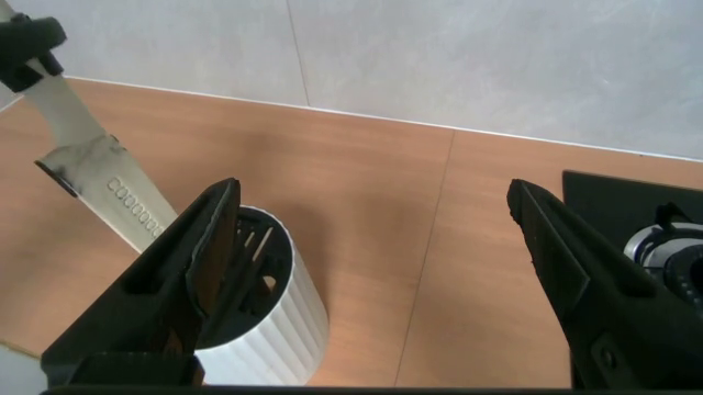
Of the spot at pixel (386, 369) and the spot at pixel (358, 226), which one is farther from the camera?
The spot at pixel (358, 226)
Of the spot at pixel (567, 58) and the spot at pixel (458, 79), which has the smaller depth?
The spot at pixel (567, 58)
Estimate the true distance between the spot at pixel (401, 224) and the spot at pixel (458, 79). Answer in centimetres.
26.1 cm
